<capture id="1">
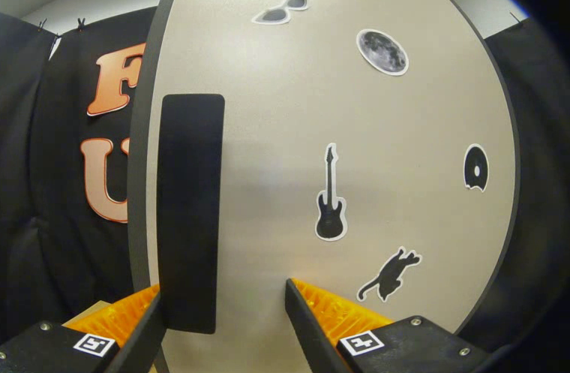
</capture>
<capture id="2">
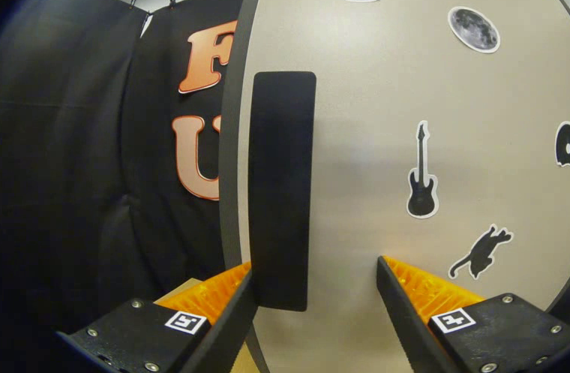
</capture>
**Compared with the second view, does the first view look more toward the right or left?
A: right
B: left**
A

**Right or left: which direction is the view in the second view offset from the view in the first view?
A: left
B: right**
A

